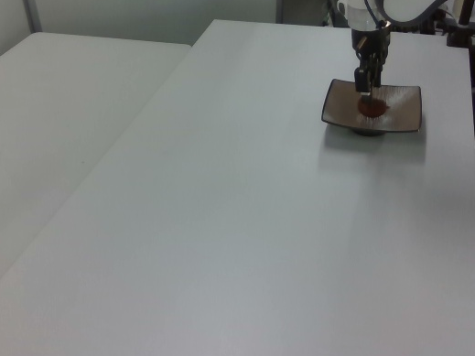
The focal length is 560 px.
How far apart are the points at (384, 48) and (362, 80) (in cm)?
7.7
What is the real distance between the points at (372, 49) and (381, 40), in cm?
2.3
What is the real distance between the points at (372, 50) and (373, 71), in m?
0.055
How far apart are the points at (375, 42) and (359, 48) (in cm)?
3.5
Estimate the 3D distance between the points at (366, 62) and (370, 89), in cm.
5.8
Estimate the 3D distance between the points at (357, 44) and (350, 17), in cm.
6.0
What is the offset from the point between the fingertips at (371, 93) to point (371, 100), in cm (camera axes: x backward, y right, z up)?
3.0, -1.0, -1.8
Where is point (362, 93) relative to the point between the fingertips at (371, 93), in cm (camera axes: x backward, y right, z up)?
3.9, -3.1, -0.5
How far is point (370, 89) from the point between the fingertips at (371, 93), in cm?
7.3
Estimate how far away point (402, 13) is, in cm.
94.8
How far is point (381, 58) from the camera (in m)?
1.182
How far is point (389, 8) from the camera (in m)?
0.955
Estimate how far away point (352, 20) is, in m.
1.105
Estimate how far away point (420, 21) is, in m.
0.961
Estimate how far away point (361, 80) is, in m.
1.159
